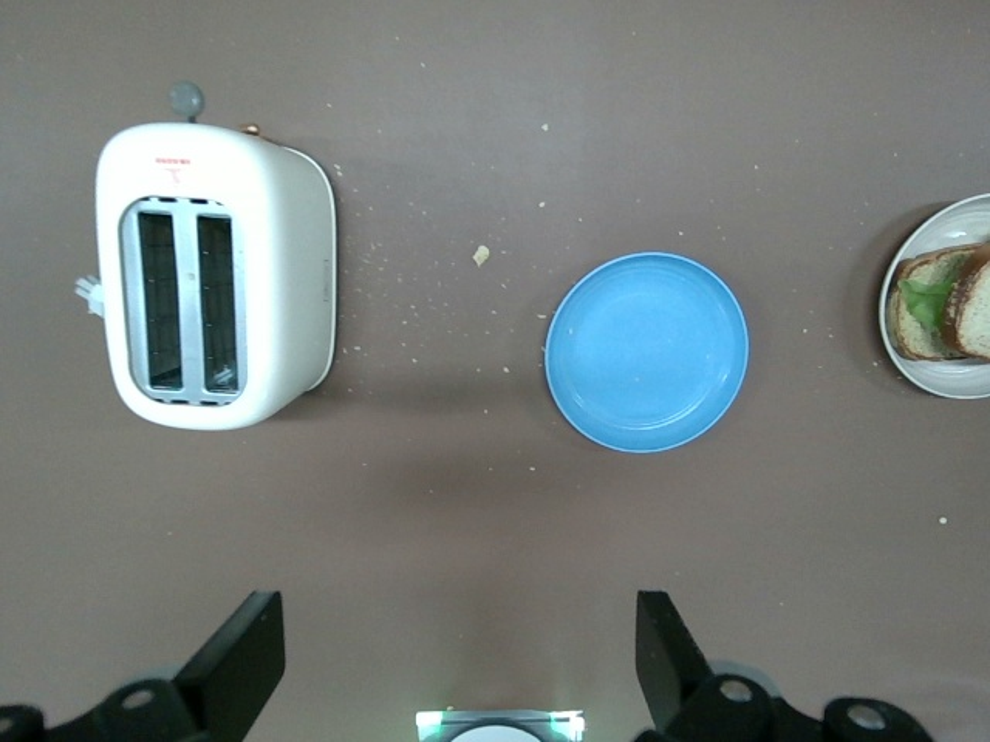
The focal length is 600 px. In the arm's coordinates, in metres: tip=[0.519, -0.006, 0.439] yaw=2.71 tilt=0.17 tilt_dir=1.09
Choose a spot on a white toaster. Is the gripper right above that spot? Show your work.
White toaster: at (218, 223)
Spot straight below the gripper: (492, 327)
Offset right in the picture ≈ -0.198 m
Offset up in the picture ≈ 0.106 m
Picture right, in the arm's axes = (cos(yaw), sin(yaw)) = (cos(2.71), sin(2.71)) = (-0.908, 0.418)
Picture up, in the arm's axes = (-sin(yaw), cos(yaw)) = (-0.418, -0.908)
Move = offset right × picture right + offset up × picture up = -0.198 × (-0.908, 0.418) + 0.106 × (-0.418, -0.908) = (0.135, -0.179) m
Goal = tip + move = (0.519, -0.006) + (0.135, -0.179) = (0.654, -0.185) m
Distance to move = √(0.135² + (-0.179)²) = 0.224 m
Lined up (within 0.02 m)? 0.224 ≥ 0.02, so no
